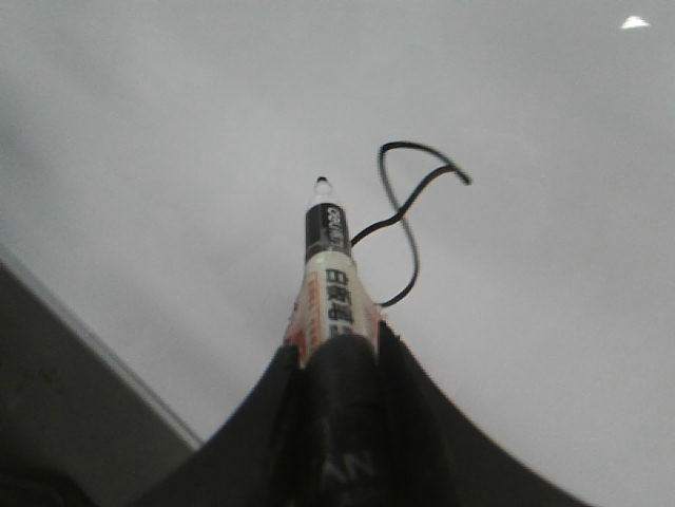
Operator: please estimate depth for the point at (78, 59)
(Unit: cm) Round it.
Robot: 36 cm.
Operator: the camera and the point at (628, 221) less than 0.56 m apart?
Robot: Yes.
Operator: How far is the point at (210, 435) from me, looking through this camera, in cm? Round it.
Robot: 43 cm.
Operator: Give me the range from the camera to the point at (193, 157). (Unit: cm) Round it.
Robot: 34 cm.
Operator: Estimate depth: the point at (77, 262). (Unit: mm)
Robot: 439 mm.
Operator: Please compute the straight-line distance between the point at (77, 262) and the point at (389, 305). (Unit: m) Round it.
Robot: 0.28 m.
